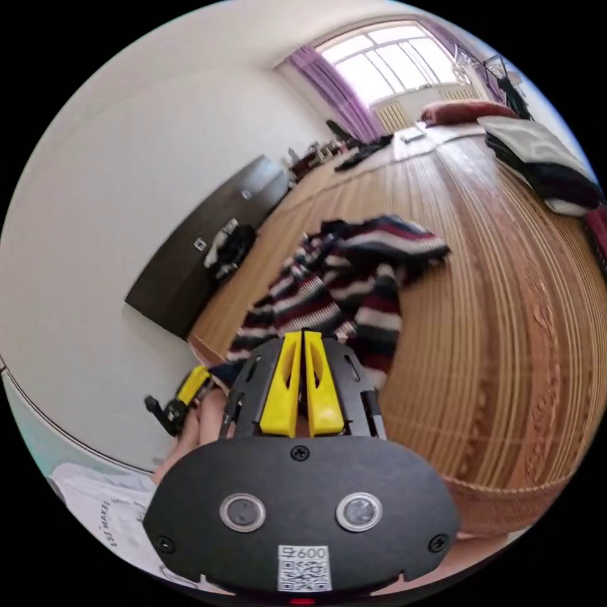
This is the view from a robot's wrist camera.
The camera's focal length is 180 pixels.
Operator: What's the depth to the point at 191,357? Tell me briefly.
Robot: 1.44 m.
Operator: What's the depth to the point at 171,254? Tell me briefly.
Robot: 1.27 m.
Operator: What's the depth to the point at 166,299? Tell me briefly.
Robot: 1.25 m.
Operator: What's the depth to the point at 229,305? Tell me briefly.
Robot: 0.93 m.
Operator: What's the depth to the point at 217,318? Tell me briefly.
Robot: 0.96 m.
Operator: What's the depth to the point at 408,348? Tell me briefly.
Robot: 0.27 m.
